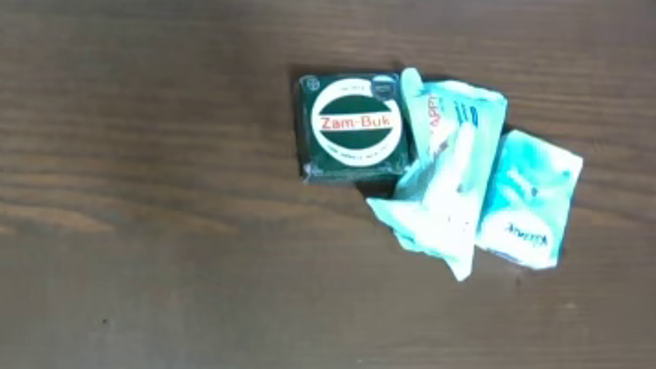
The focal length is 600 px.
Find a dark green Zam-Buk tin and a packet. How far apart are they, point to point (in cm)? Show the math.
Dark green Zam-Buk tin: pixel (351, 127), depth: about 36.1 cm
Packet: pixel (539, 167), depth: about 36.4 cm
Offset across the image: about 11.8 cm
Depth offset = 36.4 - 36.1 = 0.3 cm
Total distance = sqrt(offset across the image^2 + depth offset^2) = sqrt(11.8^2 + 0.3^2) = 11.8 cm
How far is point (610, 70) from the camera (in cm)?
41.5
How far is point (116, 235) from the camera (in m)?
0.362
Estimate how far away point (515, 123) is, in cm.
40.0
